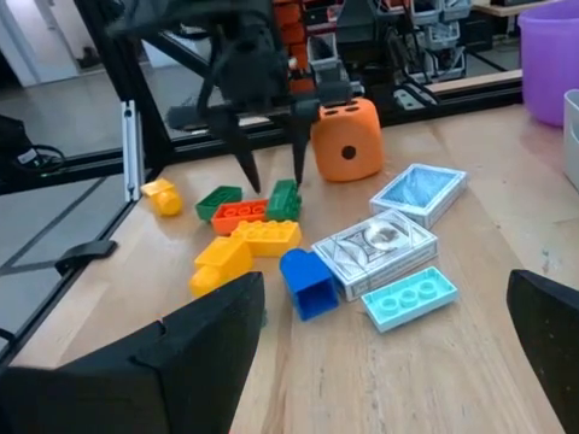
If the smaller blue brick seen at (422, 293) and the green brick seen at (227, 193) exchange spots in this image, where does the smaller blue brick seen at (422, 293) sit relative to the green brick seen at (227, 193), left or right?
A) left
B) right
A

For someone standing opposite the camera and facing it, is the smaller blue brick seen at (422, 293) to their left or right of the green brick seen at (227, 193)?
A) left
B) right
A

